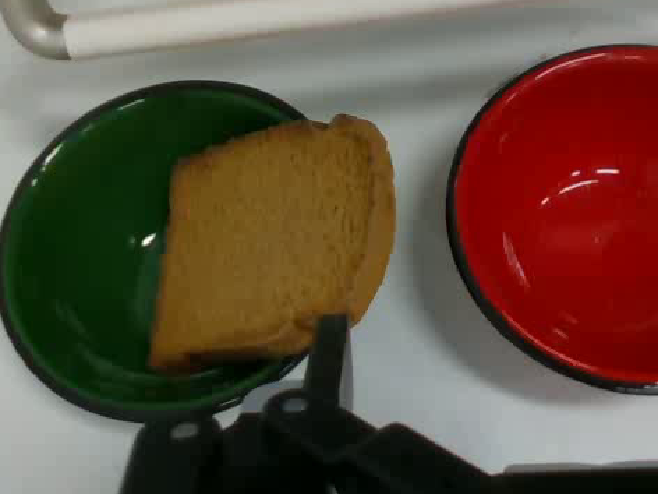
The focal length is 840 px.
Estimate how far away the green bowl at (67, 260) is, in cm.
36.8
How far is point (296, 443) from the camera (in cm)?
12.3
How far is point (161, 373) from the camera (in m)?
0.364
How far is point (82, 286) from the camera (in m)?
0.382
